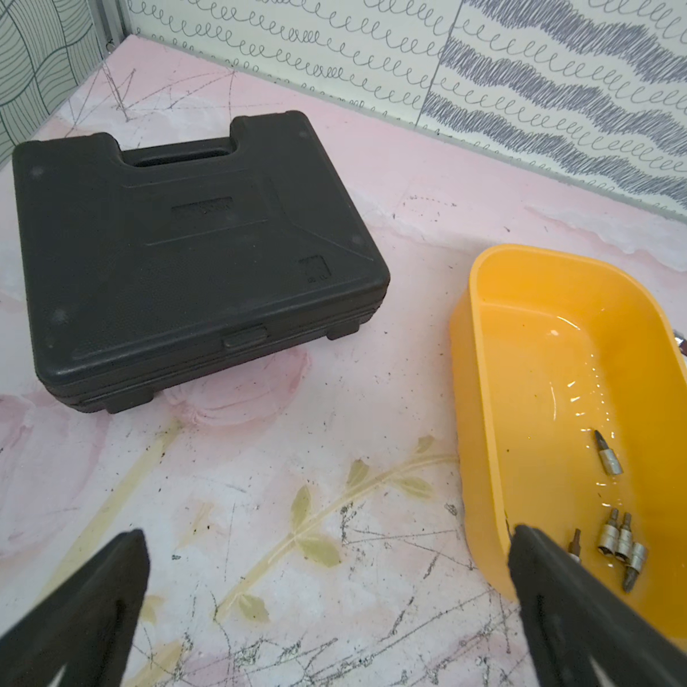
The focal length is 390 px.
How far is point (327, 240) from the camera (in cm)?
28.0
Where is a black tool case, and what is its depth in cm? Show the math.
Position in the image: (200, 251)
Edge pixels: (25, 282), (373, 241)
Size in the image = √((373 − 25)² + (282 − 241)²) = 350 px
Physical size ≈ 22.3 cm
Depth = focal length × physical size / size in the image = 390 × 22.3 / 350 = 24.8 cm
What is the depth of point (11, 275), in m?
0.294
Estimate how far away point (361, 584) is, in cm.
24.3
